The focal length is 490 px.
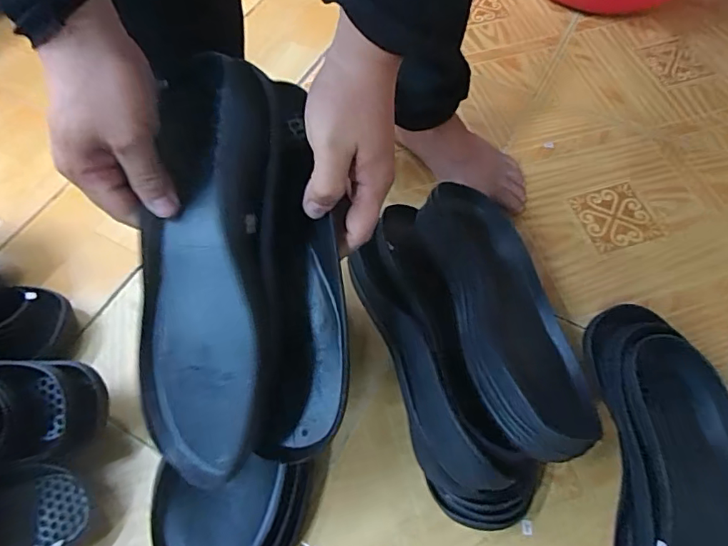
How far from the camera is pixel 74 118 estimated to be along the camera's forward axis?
0.298 m

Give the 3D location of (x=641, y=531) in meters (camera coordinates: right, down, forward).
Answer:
(0.199, 0.185, 0.343)

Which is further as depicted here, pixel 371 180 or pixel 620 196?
pixel 620 196

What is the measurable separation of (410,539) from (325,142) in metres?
0.333

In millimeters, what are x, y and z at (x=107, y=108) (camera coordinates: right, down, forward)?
(-150, -97, 296)

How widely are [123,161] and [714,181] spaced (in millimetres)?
622

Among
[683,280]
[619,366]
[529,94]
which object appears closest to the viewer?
[619,366]

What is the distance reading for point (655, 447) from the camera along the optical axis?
34.3 cm

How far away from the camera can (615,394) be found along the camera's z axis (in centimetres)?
38.1

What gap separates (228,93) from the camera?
1.017ft

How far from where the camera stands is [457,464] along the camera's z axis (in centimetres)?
34.6

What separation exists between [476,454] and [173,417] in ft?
0.683

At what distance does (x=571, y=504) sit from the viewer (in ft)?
1.375

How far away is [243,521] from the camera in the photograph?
15.86 inches

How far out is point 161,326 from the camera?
0.350 meters

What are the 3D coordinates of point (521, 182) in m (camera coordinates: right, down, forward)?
(0.189, -0.108, 0.579)

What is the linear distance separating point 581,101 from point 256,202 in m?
0.525

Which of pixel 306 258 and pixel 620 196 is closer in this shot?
pixel 306 258

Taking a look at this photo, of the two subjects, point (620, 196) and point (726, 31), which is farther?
point (726, 31)

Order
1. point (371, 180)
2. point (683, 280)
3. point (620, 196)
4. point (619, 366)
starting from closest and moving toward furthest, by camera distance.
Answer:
1. point (371, 180)
2. point (619, 366)
3. point (683, 280)
4. point (620, 196)

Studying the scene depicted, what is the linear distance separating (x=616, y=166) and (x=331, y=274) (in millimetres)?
440

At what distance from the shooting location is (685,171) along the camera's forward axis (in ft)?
1.901

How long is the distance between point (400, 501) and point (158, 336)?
0.822 feet
